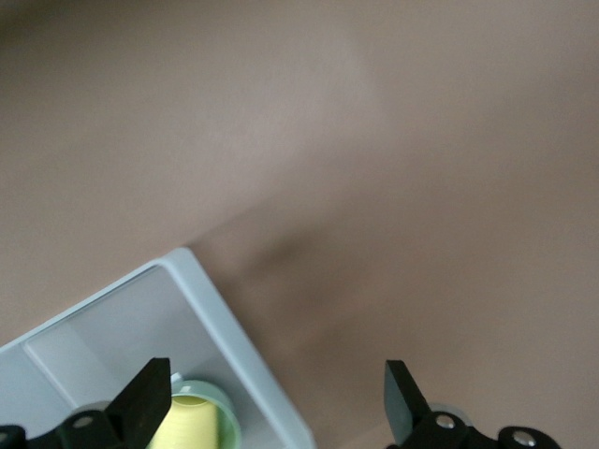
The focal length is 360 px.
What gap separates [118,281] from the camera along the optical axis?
0.407 m

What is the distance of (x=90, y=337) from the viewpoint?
1.400ft

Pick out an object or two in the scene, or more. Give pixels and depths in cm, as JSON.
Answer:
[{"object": "cup", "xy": [185, 427], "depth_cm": 41.1}]

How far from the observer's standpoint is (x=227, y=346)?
1.176 feet

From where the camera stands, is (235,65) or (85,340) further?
(85,340)

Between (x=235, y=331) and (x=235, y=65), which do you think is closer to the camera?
(x=235, y=65)

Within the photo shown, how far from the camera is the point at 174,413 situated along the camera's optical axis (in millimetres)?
419

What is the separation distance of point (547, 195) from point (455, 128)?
0.150m

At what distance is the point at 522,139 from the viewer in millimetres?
432

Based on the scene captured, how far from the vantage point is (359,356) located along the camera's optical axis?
0.468 meters

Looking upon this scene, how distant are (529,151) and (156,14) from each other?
448 millimetres

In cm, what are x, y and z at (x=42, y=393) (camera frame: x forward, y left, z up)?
(43.3, 31.3, -19.8)

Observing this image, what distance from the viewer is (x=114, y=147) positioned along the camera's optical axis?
39.2 centimetres

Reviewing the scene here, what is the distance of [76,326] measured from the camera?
42.3 centimetres

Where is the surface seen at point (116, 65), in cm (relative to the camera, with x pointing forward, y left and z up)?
(37.5, 19.4, 17.0)

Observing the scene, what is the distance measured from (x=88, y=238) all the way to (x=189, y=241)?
11.2 centimetres

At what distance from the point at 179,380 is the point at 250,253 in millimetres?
184

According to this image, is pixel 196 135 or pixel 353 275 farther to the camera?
pixel 353 275
